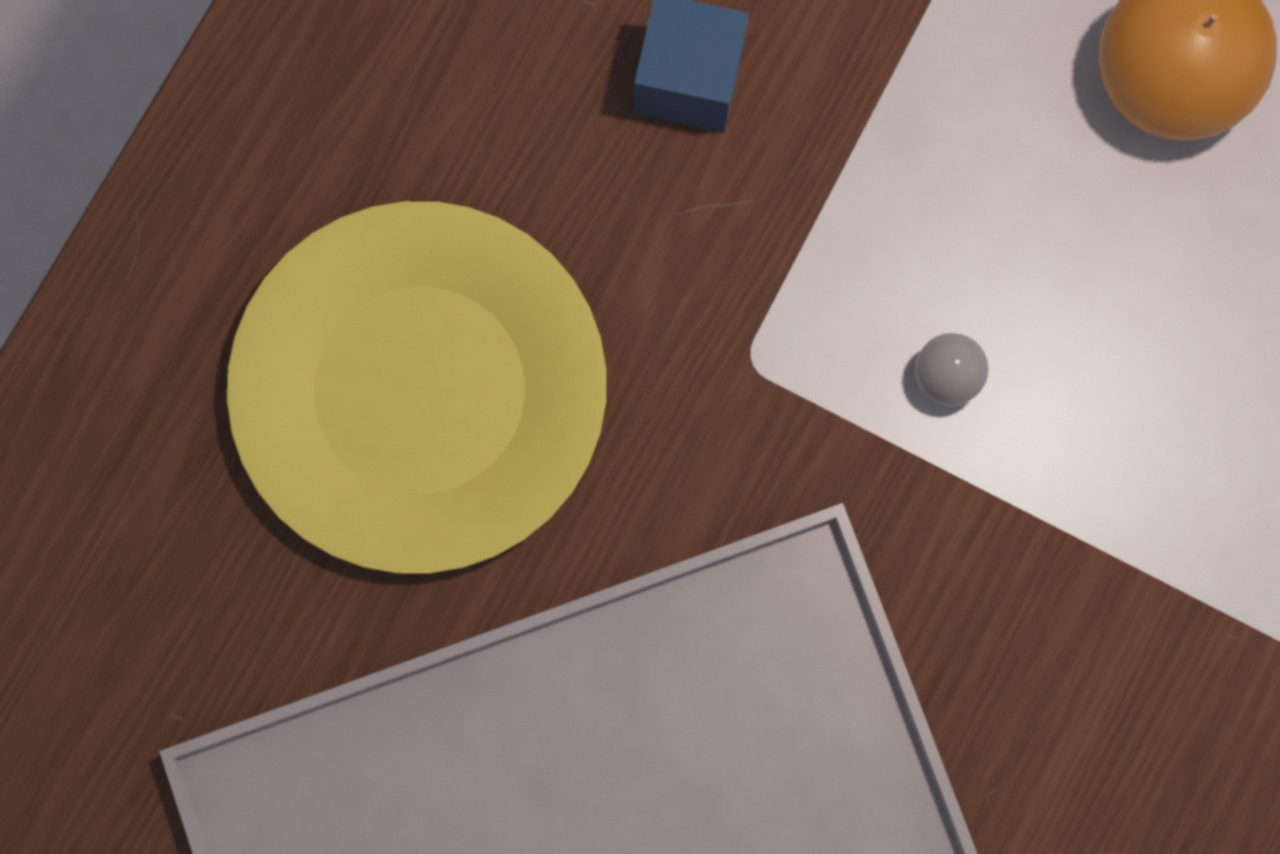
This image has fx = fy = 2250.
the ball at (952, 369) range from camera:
0.94 m
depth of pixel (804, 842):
0.94 m
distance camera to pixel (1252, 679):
0.95 m
